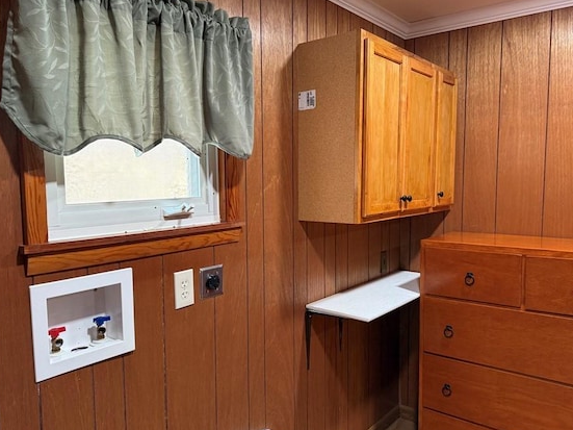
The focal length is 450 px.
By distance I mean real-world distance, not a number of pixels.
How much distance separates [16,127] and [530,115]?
94.2 inches

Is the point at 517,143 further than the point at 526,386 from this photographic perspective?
Yes

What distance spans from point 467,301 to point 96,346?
65.0 inches

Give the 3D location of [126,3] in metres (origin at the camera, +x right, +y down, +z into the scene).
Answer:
(-0.44, -0.58, 1.25)

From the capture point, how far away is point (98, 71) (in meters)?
1.19

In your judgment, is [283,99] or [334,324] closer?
[283,99]

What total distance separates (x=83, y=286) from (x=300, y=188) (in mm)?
1045

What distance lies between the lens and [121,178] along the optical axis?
1.42 meters

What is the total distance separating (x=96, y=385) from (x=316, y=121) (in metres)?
1.30

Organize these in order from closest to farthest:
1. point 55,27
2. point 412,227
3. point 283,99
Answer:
point 55,27 < point 283,99 < point 412,227

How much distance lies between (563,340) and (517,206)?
32.2 inches

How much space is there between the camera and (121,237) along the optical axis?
1331 mm

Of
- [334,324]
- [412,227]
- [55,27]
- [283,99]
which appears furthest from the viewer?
[412,227]

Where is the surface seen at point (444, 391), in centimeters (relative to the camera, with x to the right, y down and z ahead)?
(78, 88, 226)

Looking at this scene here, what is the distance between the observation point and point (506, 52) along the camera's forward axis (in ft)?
8.18

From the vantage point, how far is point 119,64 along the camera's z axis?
125 centimetres

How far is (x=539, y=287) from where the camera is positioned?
77.7 inches

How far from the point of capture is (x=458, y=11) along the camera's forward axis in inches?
100.0

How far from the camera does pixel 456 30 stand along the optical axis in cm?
264

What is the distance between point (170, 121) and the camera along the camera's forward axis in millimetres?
1354

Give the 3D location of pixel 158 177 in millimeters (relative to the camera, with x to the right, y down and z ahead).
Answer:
(-436, -127, 1533)

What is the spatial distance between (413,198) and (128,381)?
152 cm

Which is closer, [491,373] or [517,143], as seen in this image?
[491,373]
